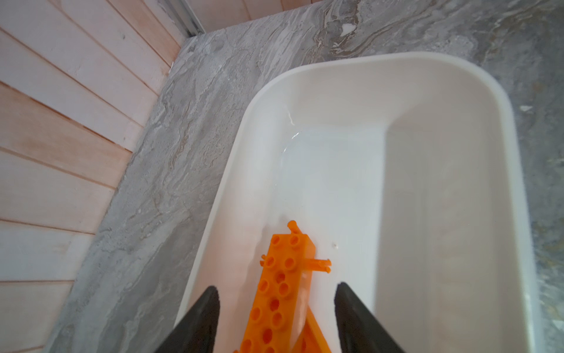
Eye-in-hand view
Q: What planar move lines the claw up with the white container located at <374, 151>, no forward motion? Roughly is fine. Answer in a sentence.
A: Aligning the claw with the white container located at <374, 151> in the gripper frame takes 9 centimetres to the right and 3 centimetres up.
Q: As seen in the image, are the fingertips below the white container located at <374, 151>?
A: Yes.
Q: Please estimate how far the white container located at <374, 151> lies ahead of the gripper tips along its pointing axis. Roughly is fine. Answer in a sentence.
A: The forward distance from the fingertips along the gripper's pointing direction to the white container located at <374, 151> is 11 centimetres.
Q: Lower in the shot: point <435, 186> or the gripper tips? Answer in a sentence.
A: The gripper tips are lower in the shot.
